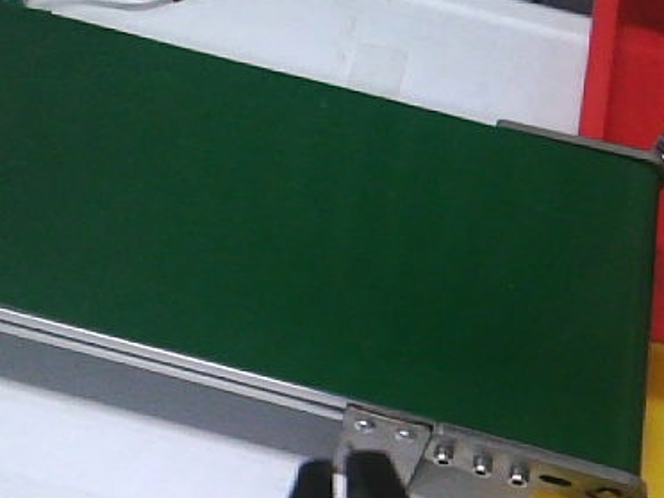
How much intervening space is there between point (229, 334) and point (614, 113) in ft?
0.929

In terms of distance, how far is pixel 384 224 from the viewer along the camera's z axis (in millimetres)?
367

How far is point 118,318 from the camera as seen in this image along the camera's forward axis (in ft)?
1.089

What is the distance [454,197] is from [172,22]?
22.7 centimetres

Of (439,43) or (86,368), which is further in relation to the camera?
(439,43)

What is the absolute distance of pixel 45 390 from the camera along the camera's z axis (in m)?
0.387

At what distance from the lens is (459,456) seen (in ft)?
1.063

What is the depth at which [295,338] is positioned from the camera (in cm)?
33.4

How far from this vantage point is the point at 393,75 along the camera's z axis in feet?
1.657

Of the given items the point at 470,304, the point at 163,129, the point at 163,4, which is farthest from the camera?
the point at 163,4

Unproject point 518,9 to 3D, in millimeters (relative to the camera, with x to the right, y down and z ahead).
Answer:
(114, -145, 545)

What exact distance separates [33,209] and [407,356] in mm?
160

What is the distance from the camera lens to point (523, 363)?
337mm

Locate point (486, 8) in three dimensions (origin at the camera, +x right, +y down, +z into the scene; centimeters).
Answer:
(9.4, -14.6, 54.3)

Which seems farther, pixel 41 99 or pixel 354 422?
pixel 41 99

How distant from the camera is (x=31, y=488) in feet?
1.190

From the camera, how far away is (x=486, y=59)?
20.44 inches

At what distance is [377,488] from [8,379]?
1.066 ft

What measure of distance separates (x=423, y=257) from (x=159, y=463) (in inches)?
5.61

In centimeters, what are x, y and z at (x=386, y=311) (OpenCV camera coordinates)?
(2.1, 2.5, 34.4)

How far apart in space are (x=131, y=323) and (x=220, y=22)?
246mm

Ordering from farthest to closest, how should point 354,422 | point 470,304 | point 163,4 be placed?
point 163,4 → point 470,304 → point 354,422

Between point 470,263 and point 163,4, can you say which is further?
point 163,4
